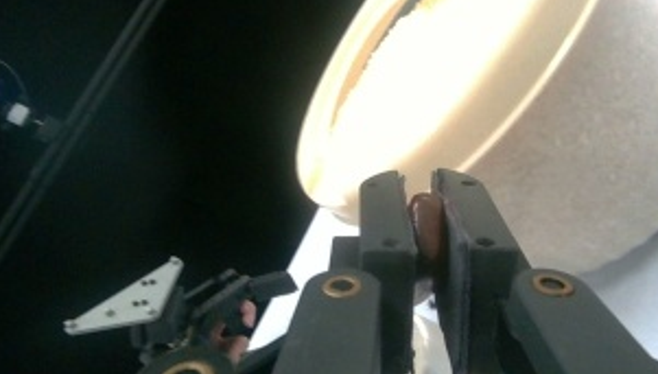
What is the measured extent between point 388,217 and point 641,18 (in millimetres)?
154

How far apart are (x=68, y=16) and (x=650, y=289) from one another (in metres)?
1.235

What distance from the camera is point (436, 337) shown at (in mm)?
235

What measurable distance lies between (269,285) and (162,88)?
35.13 inches

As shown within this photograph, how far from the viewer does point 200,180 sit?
4.063 ft

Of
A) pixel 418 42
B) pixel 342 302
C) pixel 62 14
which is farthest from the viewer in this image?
pixel 62 14

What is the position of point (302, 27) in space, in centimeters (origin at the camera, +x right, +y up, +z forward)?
(-6.9, 44.4, 132.9)

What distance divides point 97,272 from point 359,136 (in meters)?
1.089

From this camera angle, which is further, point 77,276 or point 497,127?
point 77,276

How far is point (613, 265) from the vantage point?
23.6 centimetres

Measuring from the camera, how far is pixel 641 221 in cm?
19.8

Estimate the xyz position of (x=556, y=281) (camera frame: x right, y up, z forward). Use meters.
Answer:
(0.035, -0.015, 0.070)

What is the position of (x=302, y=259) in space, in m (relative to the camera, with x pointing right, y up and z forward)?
(-0.031, -0.092, 0.611)

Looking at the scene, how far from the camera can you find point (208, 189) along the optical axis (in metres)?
1.249

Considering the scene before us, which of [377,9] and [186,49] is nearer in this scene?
[377,9]

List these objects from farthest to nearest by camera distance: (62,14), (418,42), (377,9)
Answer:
(62,14) > (377,9) > (418,42)

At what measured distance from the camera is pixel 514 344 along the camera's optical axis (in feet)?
0.232

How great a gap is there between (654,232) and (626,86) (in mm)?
95

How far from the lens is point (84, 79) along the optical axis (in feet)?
3.700

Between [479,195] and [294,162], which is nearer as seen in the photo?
[479,195]

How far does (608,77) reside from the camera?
168mm

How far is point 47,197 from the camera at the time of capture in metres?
1.110

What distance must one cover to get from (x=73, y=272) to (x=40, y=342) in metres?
0.164
